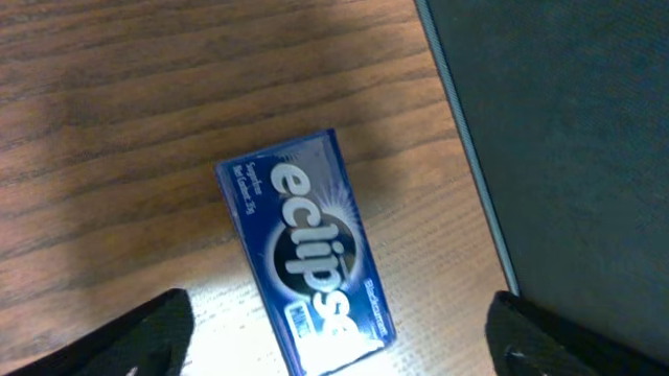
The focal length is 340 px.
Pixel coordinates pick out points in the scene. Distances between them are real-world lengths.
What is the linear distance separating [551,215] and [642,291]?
33mm

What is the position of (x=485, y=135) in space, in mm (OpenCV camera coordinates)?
(58, -21, 131)

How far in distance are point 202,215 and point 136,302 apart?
0.04m

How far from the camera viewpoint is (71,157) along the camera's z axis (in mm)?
105

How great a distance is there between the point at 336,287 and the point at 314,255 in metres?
0.01

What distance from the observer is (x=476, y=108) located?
12.9cm

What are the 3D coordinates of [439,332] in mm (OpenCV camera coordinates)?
(45, 63, 148)

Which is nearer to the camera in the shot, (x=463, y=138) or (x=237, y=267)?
(x=237, y=267)

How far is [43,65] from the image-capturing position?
4.00 inches

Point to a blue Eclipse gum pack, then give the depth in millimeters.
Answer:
(304, 245), 105 millimeters

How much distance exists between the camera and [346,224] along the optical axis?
0.356 ft

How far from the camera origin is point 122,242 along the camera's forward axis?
11.1cm

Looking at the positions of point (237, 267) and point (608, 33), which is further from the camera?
point (237, 267)

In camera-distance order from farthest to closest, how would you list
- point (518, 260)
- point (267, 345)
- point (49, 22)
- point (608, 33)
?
point (518, 260)
point (267, 345)
point (49, 22)
point (608, 33)

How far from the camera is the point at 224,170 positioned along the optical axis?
9.8cm

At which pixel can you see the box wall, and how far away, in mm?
(566, 157), 104 mm

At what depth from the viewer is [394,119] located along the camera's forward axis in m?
0.14

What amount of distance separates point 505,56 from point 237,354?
0.14 metres

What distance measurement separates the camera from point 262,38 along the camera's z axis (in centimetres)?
11.8
